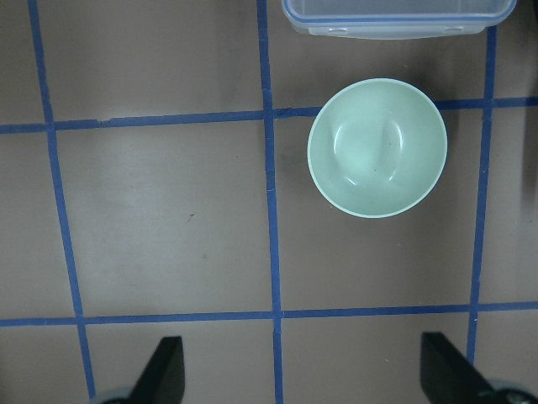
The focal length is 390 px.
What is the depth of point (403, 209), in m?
0.39
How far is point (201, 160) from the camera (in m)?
0.44
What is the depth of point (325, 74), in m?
0.42
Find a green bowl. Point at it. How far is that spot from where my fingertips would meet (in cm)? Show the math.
Where the fingertips would meet: pixel (299, 343), depth ≈ 16.0 cm
Green bowl: pixel (378, 138), depth ≈ 42.6 cm
Forward = object depth - fingertip depth = 42.6 - 16.0 = 26.6 cm
Right of the fingertips ≈ 10.6 cm
Down from the fingertips ≈ -12.9 cm
Straight-line distance = √(forward² + right² + down²) = √(26.6² + 10.6² + (-12.9)²) = 31.4 cm
